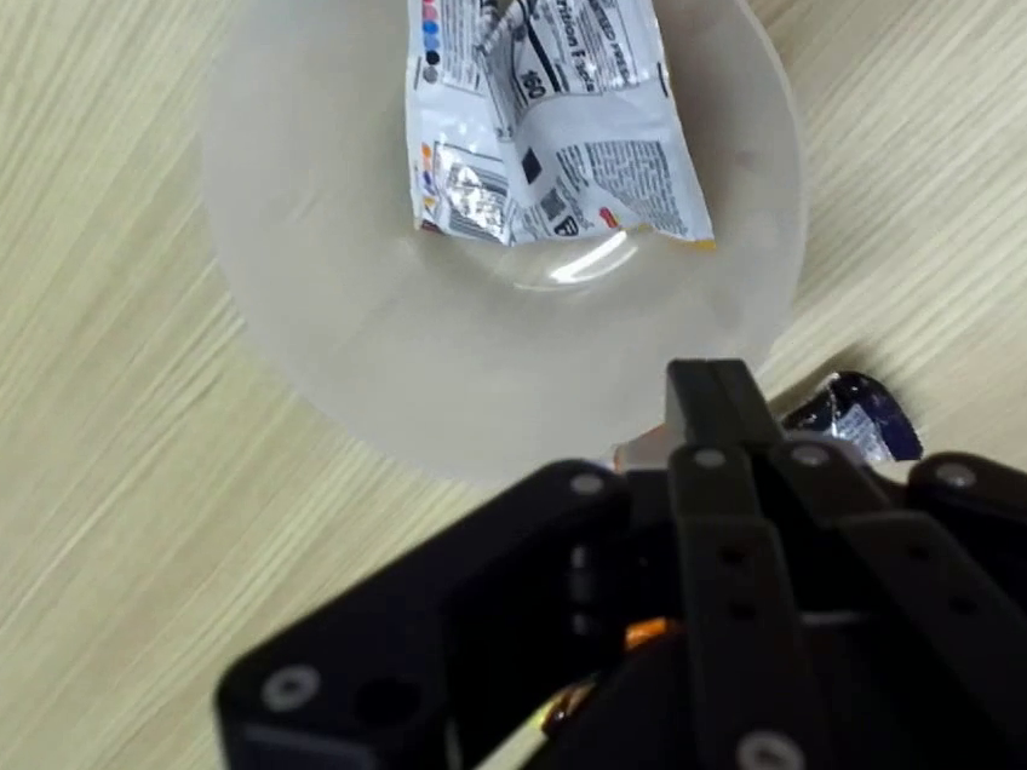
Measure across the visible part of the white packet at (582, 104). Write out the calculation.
Physical size ≈ 6.1 cm
Edge pixels: (497, 127), (669, 81)
Size in pixels = √((669 − 497)² + (127 − 81)²) = 178 px
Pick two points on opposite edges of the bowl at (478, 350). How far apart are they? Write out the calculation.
Physical size ≈ 19.8 cm
Edge pixels: (202, 190), (801, 190)
Size in pixels = 801 − 202 = 599 px
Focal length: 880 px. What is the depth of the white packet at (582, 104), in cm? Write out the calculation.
Distance = focal length × physical size / size in pixels = 880 × 6.1 / 178 = 30.2 cm
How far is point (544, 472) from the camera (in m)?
0.122
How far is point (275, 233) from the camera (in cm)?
33.0
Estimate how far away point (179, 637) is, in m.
0.503
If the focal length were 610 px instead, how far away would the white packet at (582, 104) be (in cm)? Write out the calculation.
Distance = focal length × physical size / size in pixels = 610 × 6.1 / 178 = 20.9 cm
